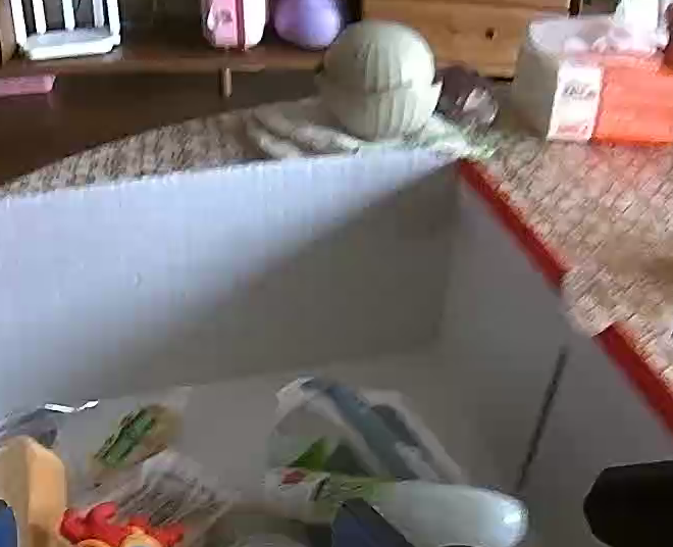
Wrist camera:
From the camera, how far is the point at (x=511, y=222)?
around 0.293 m
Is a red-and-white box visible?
yes
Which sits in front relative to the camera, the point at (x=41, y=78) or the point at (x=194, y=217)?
the point at (x=194, y=217)
